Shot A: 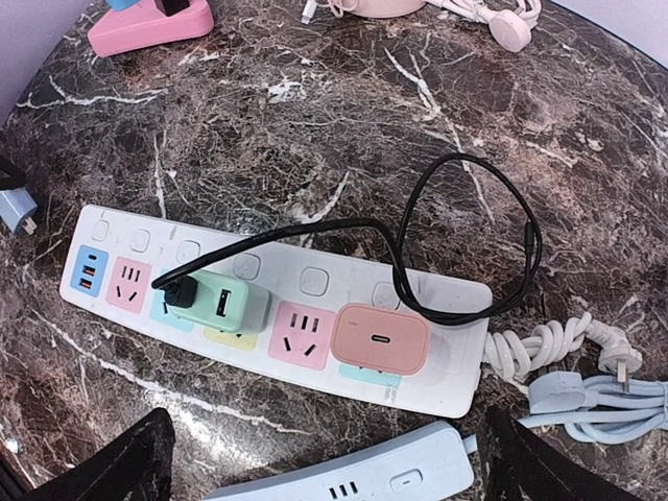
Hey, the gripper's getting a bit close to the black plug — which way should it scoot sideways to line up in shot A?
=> left
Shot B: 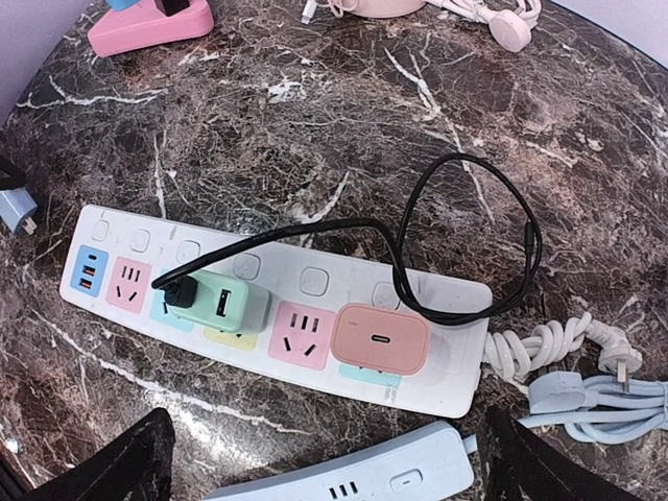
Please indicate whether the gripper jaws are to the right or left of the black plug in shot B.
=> right
